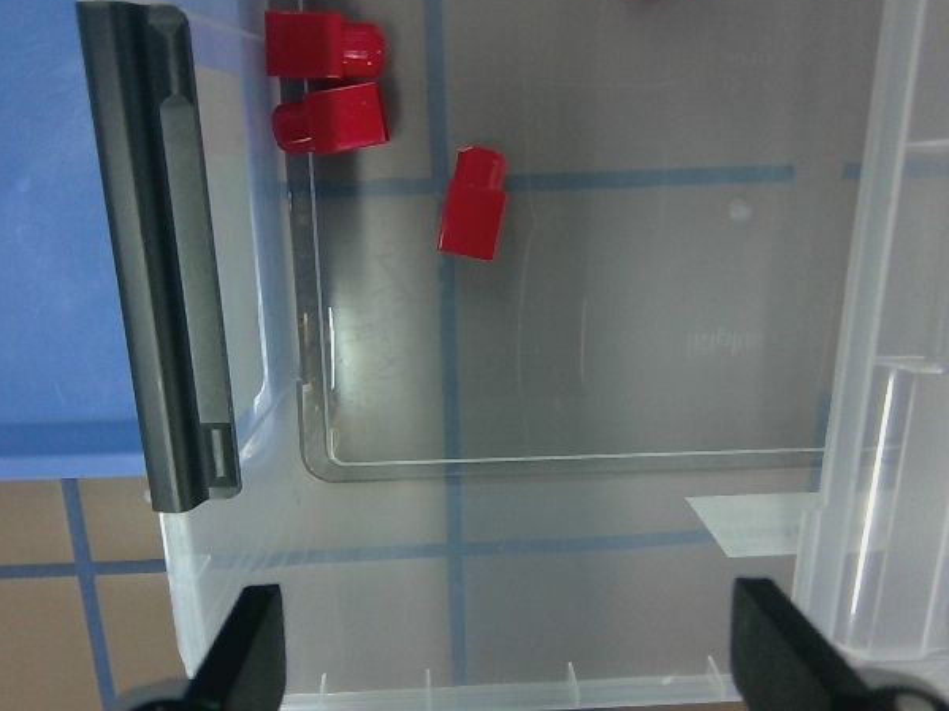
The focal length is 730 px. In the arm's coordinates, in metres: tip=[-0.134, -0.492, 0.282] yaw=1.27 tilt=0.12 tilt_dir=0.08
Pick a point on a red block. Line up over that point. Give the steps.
Red block: pixel (476, 200)
Spot straight below the gripper: (448, 323)
Gap right in the picture ~ 0.014 m
Gap up in the picture ~ 0.074 m
Picture right, in the arm's axes = (cos(yaw), sin(yaw)) = (cos(1.27), sin(1.27)) = (0.296, 0.955)
Picture up, in the arm's axes = (-sin(yaw), cos(yaw)) = (-0.955, 0.296)
Move = gap right * picture right + gap up * picture up = 0.014 * (0.296, 0.955) + 0.074 * (-0.955, 0.296) = (-0.067, 0.035) m
New position = tip + move = (-0.134, -0.492) + (-0.067, 0.035) = (-0.201, -0.457) m
Length of the move = sqrt((-0.067)**2 + 0.035**2) = 0.076 m
Lined up before moving (within 0.02 m)? 0.076 >= 0.02, so no
